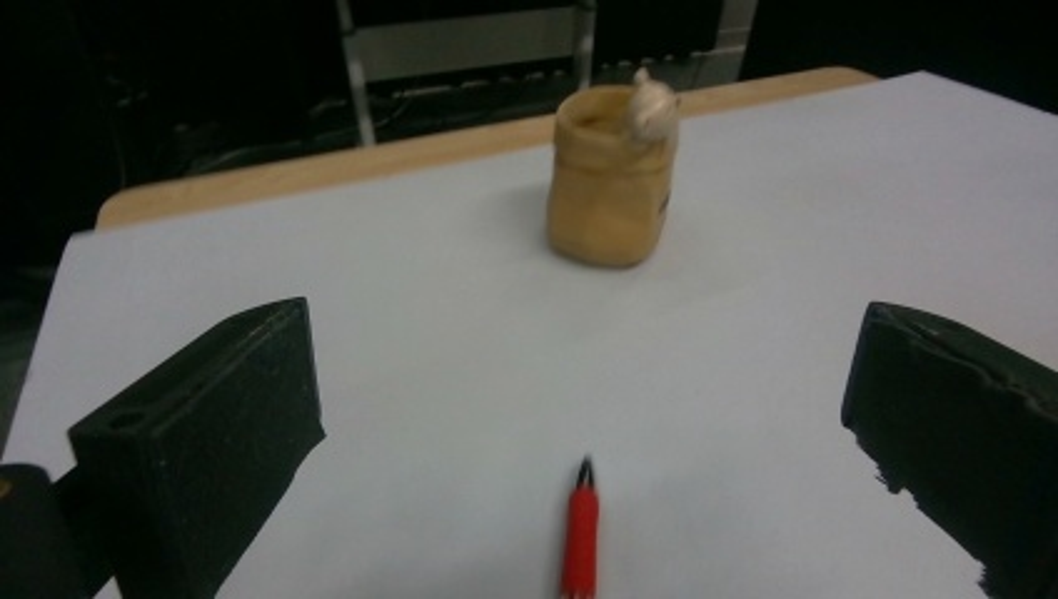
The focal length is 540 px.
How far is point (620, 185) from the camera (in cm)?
28.7
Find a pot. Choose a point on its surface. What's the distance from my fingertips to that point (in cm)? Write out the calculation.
Where the fingertips would meet: at (575, 336), depth ≈ 11.4 cm
Pot: at (612, 175), depth ≈ 28.4 cm
Ahead = object depth - fingertip depth = 28.4 - 11.4 = 17.0 cm
Right of the fingertips ≈ 3.4 cm
Down from the fingertips ≈ -7.3 cm
Total distance = √(ahead² + right² + down²) = √(17.0² + 3.4² + (-7.3)²) = 18.8 cm
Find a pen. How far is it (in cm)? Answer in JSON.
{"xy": [580, 535], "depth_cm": 18.7}
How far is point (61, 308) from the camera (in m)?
0.288
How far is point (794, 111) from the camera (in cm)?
51.0
